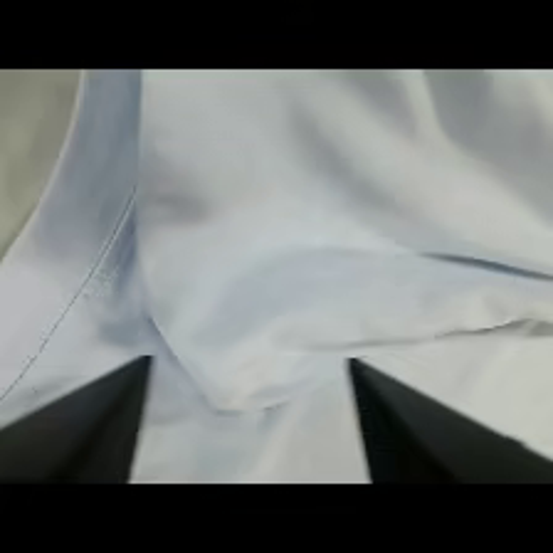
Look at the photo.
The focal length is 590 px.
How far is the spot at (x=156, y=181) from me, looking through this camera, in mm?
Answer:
193 millimeters
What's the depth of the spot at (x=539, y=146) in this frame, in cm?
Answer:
27.1 centimeters
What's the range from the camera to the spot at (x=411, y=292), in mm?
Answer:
272 millimeters
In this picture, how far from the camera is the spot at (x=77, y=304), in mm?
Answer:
196 millimeters
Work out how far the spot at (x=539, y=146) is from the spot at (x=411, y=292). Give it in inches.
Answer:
3.5 inches
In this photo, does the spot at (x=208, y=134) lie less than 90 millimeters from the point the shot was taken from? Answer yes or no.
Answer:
no
